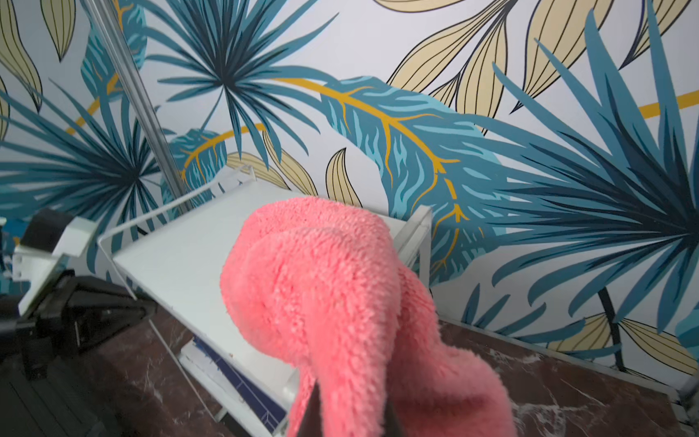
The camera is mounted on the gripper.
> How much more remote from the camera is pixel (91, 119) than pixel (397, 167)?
0.124 m, approximately.
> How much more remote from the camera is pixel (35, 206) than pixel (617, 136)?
0.221 m, approximately.
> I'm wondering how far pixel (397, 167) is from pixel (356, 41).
About 0.211 m, straight-line.
